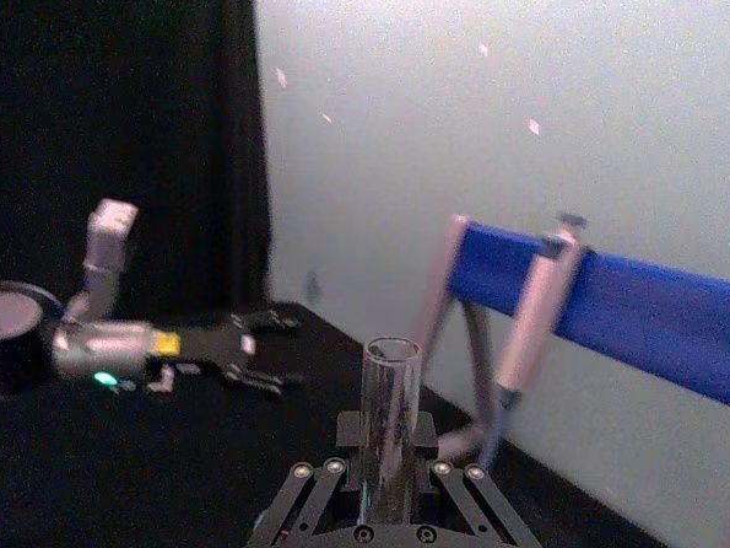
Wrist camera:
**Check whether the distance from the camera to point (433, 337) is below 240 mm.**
no

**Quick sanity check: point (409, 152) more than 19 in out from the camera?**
yes

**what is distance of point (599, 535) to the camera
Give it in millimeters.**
Depth: 442 mm.

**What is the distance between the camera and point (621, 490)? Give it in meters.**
Maybe 0.472 m.

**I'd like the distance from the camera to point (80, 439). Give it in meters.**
Roughly 0.549 m.

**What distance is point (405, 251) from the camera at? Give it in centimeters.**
Point (405, 251) sits about 72.0 cm away.

